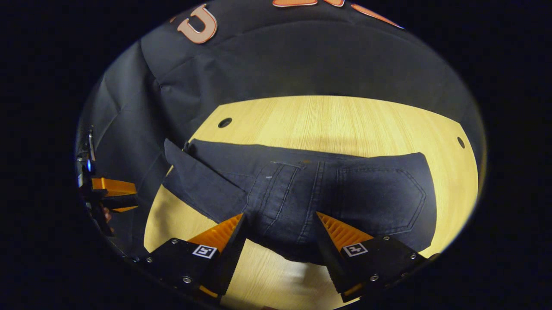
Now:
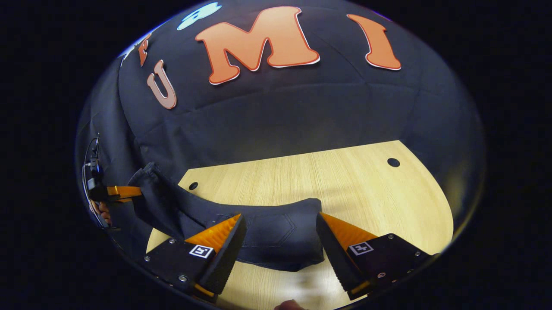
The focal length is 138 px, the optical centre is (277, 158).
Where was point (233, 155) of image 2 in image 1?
[284, 91]
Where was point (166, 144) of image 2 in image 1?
[192, 82]
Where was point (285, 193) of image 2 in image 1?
[367, 146]
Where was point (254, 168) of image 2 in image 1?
[315, 109]
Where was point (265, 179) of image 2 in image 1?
[335, 123]
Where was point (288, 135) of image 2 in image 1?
[366, 77]
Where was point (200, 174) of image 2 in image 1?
[233, 114]
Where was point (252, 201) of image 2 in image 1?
[320, 151]
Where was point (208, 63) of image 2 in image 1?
out of view
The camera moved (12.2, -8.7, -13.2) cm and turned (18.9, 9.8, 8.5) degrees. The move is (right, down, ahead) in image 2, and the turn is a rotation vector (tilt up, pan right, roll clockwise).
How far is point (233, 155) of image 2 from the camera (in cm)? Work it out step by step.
Same point in image 1: (284, 91)
Lens distortion: too large to triangulate
Depth by eye ~ 61.2 cm
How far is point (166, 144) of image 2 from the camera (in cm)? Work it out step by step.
Same point in image 1: (192, 82)
Lens distortion: too large to triangulate
Depth by eye ~ 62.3 cm
